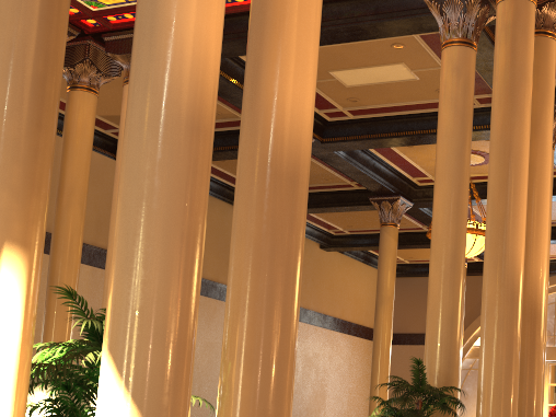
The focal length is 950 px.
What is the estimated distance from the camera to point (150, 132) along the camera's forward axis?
12.6ft

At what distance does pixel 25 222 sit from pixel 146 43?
0.93 meters

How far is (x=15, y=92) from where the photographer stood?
14.2 feet

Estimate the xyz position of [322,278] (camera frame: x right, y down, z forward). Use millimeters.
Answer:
(1129, 1721, 23504)

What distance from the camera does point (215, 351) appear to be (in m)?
19.3

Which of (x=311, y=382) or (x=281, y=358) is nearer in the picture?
(x=281, y=358)

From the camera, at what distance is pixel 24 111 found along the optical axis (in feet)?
14.1

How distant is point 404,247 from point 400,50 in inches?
432

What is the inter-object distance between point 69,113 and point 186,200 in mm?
8440

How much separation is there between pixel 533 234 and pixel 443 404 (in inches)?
71.8

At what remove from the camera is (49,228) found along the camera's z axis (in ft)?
51.2

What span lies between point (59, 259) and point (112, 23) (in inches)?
115

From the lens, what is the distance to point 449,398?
8004 millimetres

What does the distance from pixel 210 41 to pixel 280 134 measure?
73 cm

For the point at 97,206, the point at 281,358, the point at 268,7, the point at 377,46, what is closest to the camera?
the point at 281,358

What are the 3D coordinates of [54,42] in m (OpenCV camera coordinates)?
(-0.96, -0.71, 4.45)

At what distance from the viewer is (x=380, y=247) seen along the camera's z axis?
58.5ft

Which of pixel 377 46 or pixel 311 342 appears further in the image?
pixel 311 342

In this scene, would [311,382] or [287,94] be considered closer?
[287,94]

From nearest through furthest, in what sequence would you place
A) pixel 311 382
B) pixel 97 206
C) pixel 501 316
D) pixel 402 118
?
1. pixel 501 316
2. pixel 402 118
3. pixel 97 206
4. pixel 311 382

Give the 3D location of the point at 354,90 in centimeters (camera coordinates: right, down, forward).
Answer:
(107, -164, 1358)

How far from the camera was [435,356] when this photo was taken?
891cm

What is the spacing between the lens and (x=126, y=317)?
3693mm
